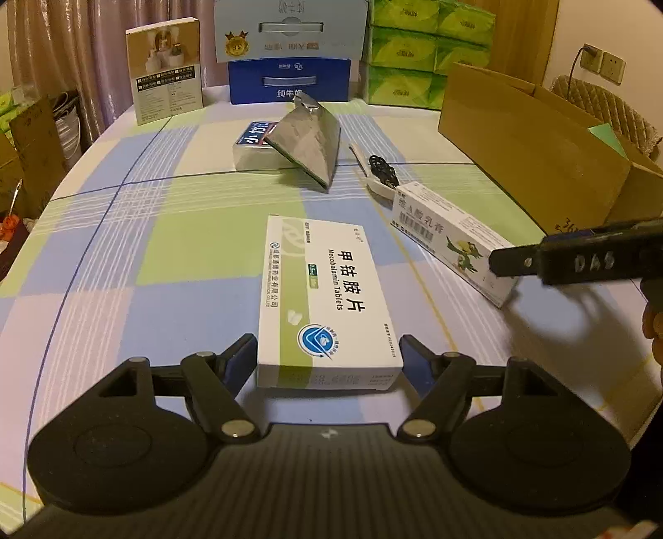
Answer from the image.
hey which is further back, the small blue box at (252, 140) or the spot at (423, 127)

The spot at (423, 127)

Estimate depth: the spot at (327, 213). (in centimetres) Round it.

28 centimetres

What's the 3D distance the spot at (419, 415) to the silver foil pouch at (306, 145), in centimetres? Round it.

29 centimetres

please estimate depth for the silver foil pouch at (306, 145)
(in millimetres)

303 millimetres

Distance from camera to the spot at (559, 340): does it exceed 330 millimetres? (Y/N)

N

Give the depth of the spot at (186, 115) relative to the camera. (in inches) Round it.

18 inches

